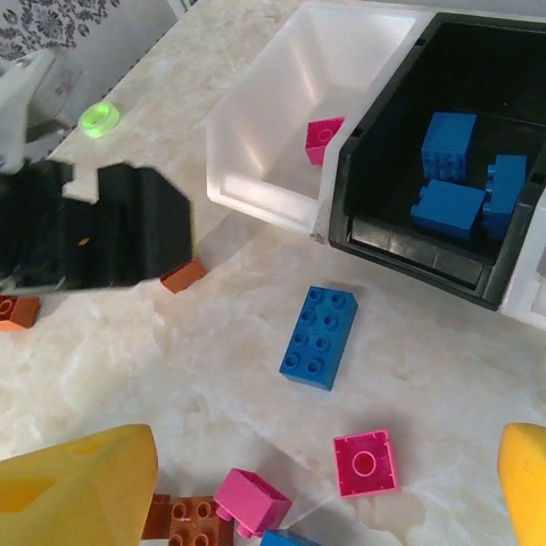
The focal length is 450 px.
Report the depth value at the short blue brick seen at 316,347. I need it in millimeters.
about 284 mm
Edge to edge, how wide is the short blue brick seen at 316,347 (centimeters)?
about 3.5 cm
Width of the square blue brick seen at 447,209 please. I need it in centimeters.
about 3.9 cm
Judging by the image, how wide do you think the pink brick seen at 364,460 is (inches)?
about 1.2 in
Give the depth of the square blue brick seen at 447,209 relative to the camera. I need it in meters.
about 0.292 m
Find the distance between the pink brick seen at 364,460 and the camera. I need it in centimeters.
about 24.7 cm
